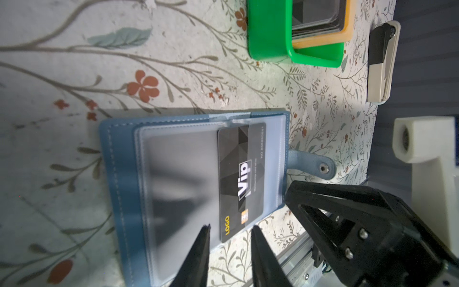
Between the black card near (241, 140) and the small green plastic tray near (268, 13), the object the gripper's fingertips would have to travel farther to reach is the small green plastic tray.
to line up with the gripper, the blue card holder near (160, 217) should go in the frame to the right.
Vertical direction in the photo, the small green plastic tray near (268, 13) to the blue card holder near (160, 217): down.
